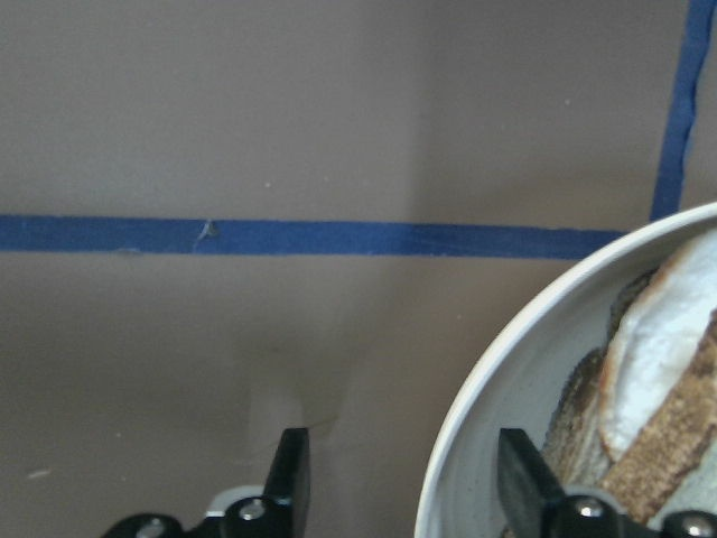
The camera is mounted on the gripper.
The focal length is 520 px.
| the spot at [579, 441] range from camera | 15.7 cm |
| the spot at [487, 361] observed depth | 13.5 cm |
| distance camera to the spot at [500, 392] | 16.4 cm |
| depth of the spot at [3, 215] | 13.6 cm |
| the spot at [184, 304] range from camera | 14.9 cm |
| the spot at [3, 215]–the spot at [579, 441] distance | 17.4 cm |
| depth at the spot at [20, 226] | 13.7 cm |
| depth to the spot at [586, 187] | 15.8 cm |
